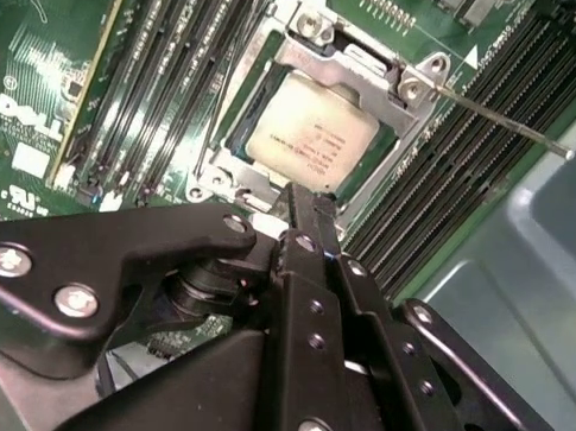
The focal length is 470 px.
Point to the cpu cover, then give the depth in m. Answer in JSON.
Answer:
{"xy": [355, 65], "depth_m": 0.176}

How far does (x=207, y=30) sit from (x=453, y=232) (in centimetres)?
13.6

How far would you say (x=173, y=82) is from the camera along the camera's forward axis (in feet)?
0.586

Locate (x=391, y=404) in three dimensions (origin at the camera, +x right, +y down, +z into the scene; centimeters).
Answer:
(1.9, 3.4, 8.3)

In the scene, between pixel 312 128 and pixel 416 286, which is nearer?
pixel 312 128

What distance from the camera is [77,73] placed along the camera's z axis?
0.582 feet

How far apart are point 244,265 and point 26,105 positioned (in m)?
0.127

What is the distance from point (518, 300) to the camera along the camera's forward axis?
182 millimetres

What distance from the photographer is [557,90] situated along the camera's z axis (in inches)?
7.39

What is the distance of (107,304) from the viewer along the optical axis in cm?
7.0

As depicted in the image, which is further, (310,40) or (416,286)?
(416,286)

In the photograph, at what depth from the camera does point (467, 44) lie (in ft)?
0.591

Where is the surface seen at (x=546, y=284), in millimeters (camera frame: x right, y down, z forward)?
(95, 25, 174)

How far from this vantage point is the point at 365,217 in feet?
0.695

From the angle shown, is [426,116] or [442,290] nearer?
[426,116]

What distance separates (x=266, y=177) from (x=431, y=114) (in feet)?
0.232

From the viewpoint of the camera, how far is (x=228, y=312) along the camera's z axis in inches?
4.41

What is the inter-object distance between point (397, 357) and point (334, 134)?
0.371 feet
